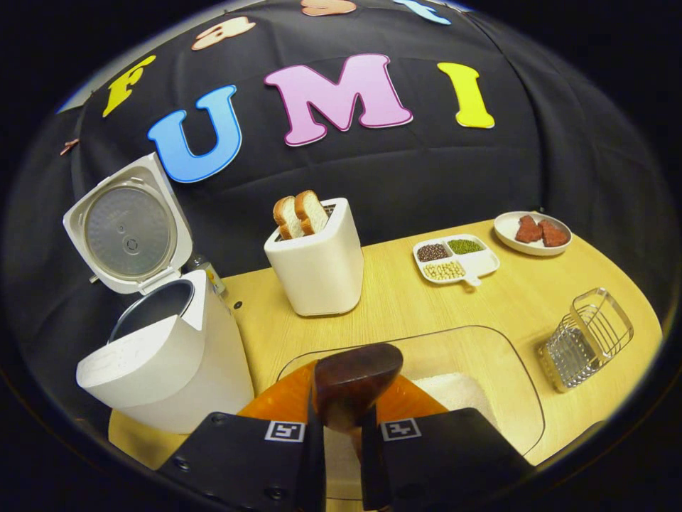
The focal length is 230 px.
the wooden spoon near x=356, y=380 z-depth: 65 mm.
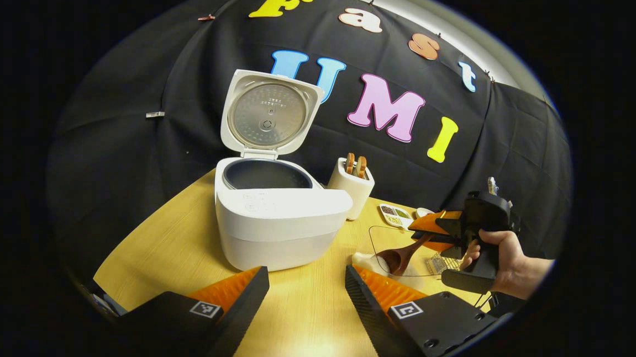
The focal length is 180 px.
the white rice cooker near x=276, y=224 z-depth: 226 mm.
